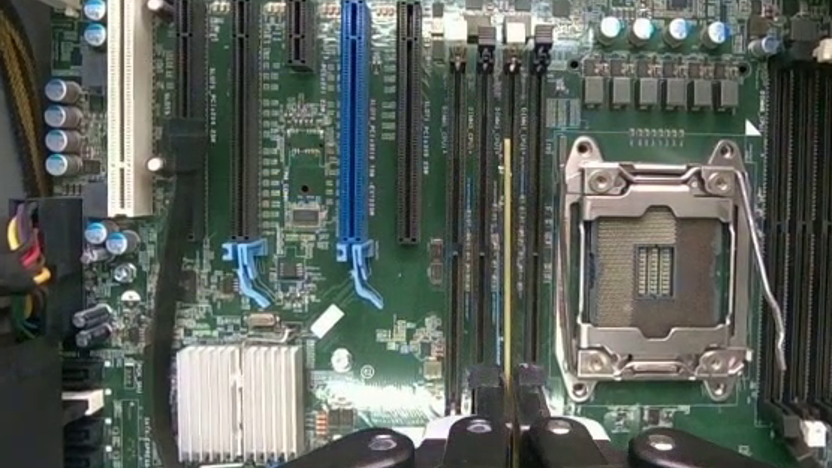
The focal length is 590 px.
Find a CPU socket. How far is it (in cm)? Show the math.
Position in the image: (654, 263)
Edge pixels: (651, 379), (656, 165)
Size in the image = √((656 - 651)² + (379 - 165)²) = 214 px
Physical size ≈ 8.3 cm
Distance = focal length · physical size / size in the image = 590 · 8.3 / 214 = 22.9 cm
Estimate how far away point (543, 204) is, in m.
0.227
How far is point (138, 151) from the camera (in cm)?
21.4
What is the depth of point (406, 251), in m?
0.228
